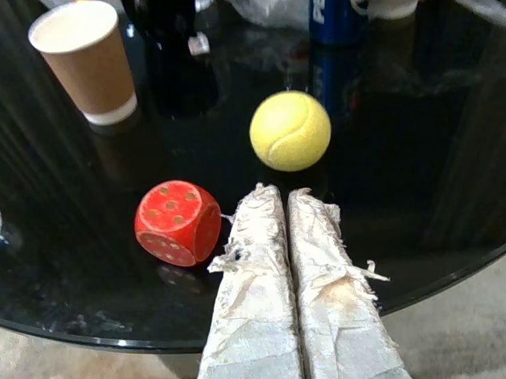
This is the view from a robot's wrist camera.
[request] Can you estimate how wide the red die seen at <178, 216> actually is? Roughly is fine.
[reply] ~6 centimeters.
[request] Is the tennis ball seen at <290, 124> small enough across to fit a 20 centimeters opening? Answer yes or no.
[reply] Yes.
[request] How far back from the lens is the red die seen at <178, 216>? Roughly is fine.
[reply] ~30 centimeters.
